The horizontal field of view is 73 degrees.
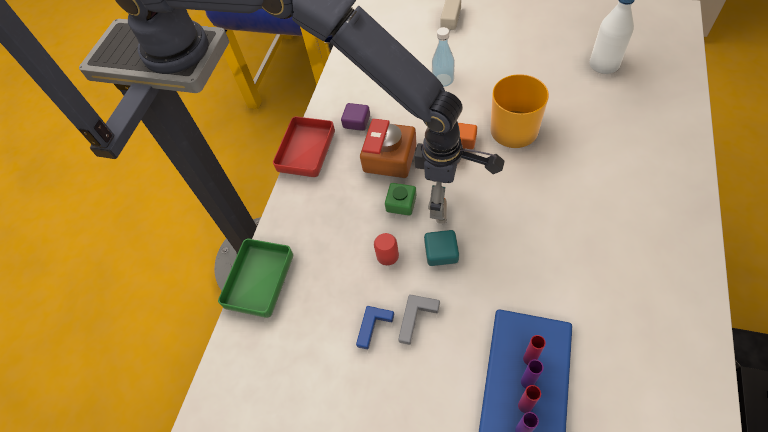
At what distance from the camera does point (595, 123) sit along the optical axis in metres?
1.12

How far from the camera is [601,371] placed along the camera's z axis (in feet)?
2.80

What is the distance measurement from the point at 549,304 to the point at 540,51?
0.65 metres

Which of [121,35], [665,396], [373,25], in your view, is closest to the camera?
[373,25]

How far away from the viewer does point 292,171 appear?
111.6cm

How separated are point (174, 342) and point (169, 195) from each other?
2.066 ft

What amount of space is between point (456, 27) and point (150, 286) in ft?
4.54

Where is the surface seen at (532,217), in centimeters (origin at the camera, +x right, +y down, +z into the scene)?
(29.0, 0.3, 101.7)

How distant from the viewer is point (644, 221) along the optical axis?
0.99 metres

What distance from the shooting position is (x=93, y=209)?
2.10m

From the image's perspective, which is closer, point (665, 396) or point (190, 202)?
point (665, 396)

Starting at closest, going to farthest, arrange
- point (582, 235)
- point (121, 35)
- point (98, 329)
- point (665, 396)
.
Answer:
point (665, 396) → point (582, 235) → point (121, 35) → point (98, 329)

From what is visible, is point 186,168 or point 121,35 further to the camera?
point 186,168

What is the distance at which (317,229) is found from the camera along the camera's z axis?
3.446ft

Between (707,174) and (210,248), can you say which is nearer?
(707,174)

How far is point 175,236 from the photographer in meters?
1.99

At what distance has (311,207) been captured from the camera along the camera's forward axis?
1.08 meters

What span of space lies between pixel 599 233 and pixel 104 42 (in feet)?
3.46

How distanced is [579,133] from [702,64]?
35.5 cm

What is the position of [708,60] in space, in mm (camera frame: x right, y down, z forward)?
(1370, -657, 2201)

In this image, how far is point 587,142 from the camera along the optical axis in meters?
1.10

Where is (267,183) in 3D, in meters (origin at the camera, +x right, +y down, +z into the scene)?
(-0.466, -0.130, 2.083)

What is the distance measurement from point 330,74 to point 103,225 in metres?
1.30
